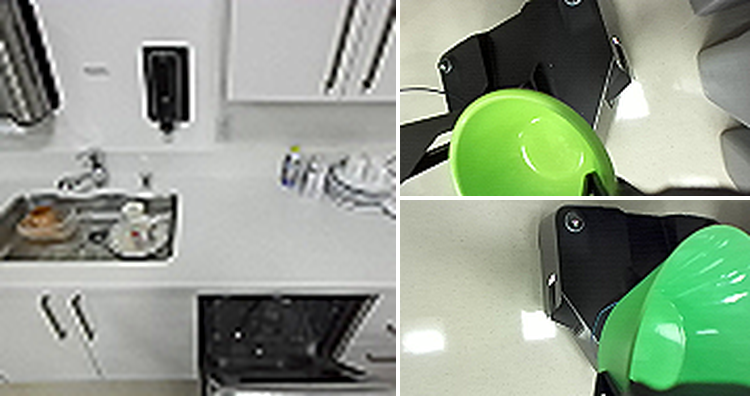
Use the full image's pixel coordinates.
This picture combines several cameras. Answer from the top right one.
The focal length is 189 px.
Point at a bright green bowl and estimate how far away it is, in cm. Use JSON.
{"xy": [530, 149], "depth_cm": 17.7}
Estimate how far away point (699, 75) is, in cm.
68.6
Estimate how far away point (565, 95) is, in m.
0.525
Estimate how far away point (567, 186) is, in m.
0.163
